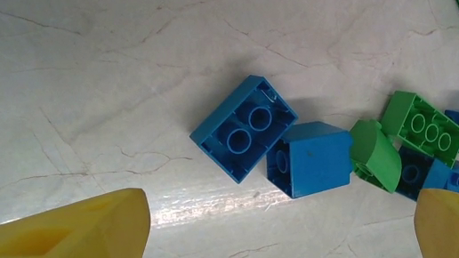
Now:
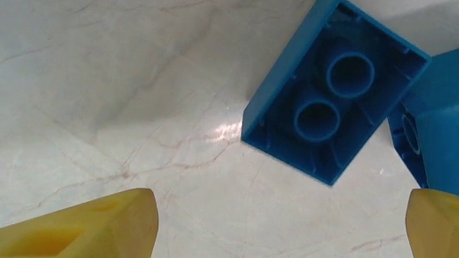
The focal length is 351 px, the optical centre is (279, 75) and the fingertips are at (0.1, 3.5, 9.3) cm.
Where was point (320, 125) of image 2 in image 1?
[239, 145]
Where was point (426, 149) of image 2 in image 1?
[292, 161]
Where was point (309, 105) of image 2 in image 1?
[237, 131]
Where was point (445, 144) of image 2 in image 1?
[301, 160]
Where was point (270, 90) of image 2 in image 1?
[219, 118]
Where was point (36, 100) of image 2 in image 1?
[43, 103]
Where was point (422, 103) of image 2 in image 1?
[291, 138]
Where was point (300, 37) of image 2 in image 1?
[236, 95]
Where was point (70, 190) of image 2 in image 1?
[30, 182]
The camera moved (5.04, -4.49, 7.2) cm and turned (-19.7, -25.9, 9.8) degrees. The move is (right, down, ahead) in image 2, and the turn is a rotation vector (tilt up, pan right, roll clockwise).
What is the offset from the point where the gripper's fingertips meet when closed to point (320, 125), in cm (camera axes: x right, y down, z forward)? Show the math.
Same point in image 1: (239, 145)
Lens distortion: small
Corrected for the turn = (239, 145) rotated by (19.7, 25.9, -9.8) degrees = (406, 14)
Disparity in y = 14 - 125 = -111 px
Pixels from centre = 14 - 75 = -61 px
Depth = (focal length * move down - pixels from centre * move ahead) / disparity = (351 * (-4.49) - (-61) * 7.2) / (-111) = (-1575.99 - (-439.2)) / (-111) = -1136.79 / (-111) = 10.2 cm
Right of the camera = (x - centre x) * depth / focal length = (320 - 279) * 10.2 / 351 = 1.2 cm
Down from the camera = (y - centre y) * depth / focal length = (125 - 75) * 10.2 / 351 = 1.5 cm
Offset = (right, down, depth) - fingertips = (1.2, 1.5, 10.2) - (0.1, 3.5, 9.3) = (1.1, -2.0, 0.9) cm
Between the fingers? no
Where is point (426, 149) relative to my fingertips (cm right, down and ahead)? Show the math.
Same point in image 1: (292, 161)
Lens distortion: small
Corrected for the turn = (292, 161) rotated by (19.7, 25.9, -9.8) degrees = (470, 21)
Disparity in y = 21 - 149 = -128 px
Pixels from centre = 21 - 75 = -54 px
Depth = (focal length * move down - pixels from centre * move ahead) / disparity = (351 * (-4.49) - (-54) * 7.2) / (-128) = (-1575.99 - (-388.8)) / (-128) = -1187.19 / (-128) = 9.3 cm
Right of the camera = (x - centre x) * depth / focal length = (426 - 279) * 9.3 / 351 = 3.9 cm
Down from the camera = (y - centre y) * depth / focal length = (149 - 75) * 9.3 / 351 = 2.0 cm
Offset = (right, down, depth) - fingertips = (3.9, 2.0, 9.3) - (0.1, 3.5, 9.3) = (3.8, -1.5, 0.0) cm
Between the fingers? maybe
